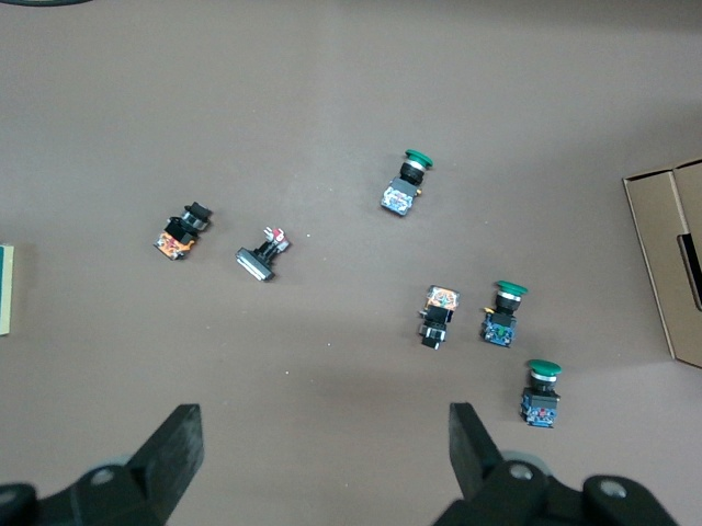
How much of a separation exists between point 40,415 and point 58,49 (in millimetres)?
498

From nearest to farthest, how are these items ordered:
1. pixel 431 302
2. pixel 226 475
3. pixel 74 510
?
pixel 74 510 < pixel 431 302 < pixel 226 475

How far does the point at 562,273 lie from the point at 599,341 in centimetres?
10.0

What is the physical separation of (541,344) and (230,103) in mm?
512

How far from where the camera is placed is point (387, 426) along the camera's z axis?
0.558 meters

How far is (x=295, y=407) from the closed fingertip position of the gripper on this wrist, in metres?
0.424

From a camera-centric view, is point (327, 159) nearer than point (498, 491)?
No

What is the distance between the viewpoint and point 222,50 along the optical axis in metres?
0.553

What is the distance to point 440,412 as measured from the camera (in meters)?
0.554

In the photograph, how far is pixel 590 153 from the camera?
53.6cm

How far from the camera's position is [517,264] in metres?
0.544

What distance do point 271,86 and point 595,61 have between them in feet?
1.359

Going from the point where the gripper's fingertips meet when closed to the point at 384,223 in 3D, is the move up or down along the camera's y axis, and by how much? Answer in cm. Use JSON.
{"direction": "up", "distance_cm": 11.4}

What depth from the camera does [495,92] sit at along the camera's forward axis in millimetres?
539

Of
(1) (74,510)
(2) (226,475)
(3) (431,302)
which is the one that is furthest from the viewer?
(2) (226,475)

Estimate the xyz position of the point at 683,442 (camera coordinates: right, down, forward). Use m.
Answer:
(0.424, 0.228, 0.541)

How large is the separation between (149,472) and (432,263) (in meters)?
0.466

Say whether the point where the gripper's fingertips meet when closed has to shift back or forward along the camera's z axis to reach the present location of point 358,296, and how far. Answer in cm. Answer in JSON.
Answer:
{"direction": "forward", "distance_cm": 39.0}

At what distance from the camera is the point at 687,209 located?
1.482ft

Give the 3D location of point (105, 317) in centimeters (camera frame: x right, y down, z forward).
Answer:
(-33.5, 7.1, 57.0)

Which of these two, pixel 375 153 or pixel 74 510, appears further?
pixel 375 153

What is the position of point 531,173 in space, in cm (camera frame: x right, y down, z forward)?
(22.7, -11.7, 54.0)

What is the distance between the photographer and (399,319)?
0.552 metres

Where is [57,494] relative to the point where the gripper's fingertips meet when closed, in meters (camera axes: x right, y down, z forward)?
(-0.063, -0.002, -0.059)

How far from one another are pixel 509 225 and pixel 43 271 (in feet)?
2.050

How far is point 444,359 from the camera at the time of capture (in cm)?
55.2
